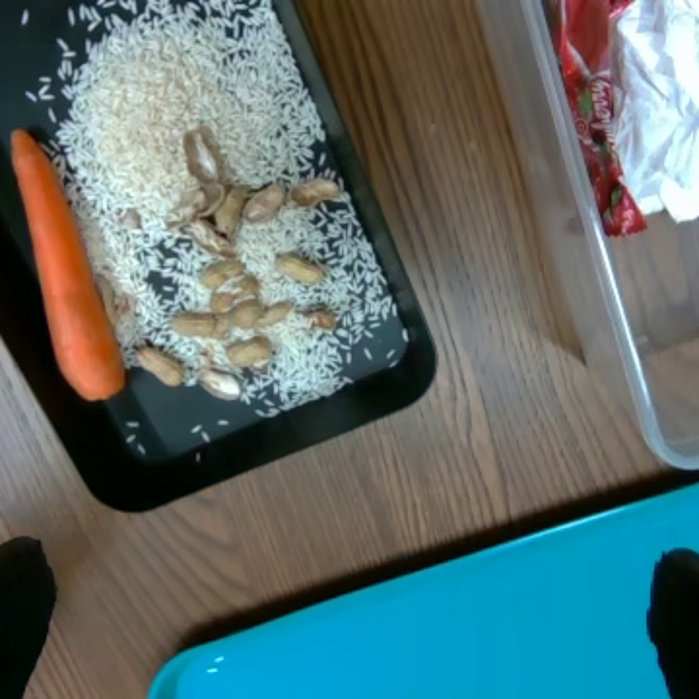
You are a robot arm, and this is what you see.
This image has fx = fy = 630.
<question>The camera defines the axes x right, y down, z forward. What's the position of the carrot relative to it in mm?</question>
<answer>-133, -9, 308</answer>
